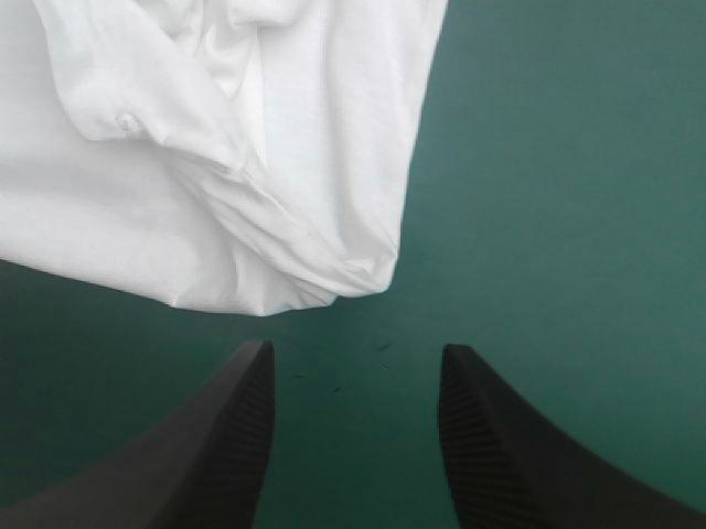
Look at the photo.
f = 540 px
Please report the distance between the lens and the surface at <325, 316>. Measure in mm.
Approximately 264mm.
Please report the distance between the lens and the surface at <402, 42>. Measure in mm.
Approximately 252mm.
Please report the distance between the lens and the surface at <260, 172>. Measure in mm.
Approximately 230mm.
Please report the distance between the lens and the surface at <588, 339>. Measure in mm.
Approximately 273mm.
Please report the distance between the lens and the surface at <316, 38>. Measure in mm.
Approximately 247mm.
Please report the distance between the lens and the surface at <166, 354>. Measure in mm.
Approximately 262mm.
The surface at <339, 462> — depth? Measure in mm.
Approximately 273mm.
